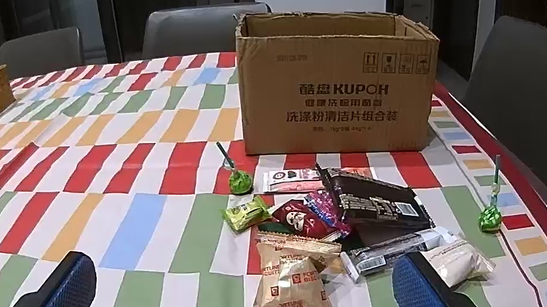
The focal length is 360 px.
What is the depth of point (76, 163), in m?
0.47
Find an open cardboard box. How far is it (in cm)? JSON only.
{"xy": [337, 88], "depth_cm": 38.9}
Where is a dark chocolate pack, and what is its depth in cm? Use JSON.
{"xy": [378, 205], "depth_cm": 28.9}
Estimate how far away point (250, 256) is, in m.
0.31
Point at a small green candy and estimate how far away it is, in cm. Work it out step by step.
Position in the image: (246, 212)
Edges: (226, 223), (266, 204)
Size in the image = √((266 - 226)² + (223 - 204)²) = 44 px
True size ≈ 4.1 cm
Depth = focal length · true size / size in the image = 360 · 4.1 / 44 = 33.5 cm
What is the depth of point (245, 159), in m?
0.44
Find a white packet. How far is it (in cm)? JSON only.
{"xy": [457, 261], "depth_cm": 24.1}
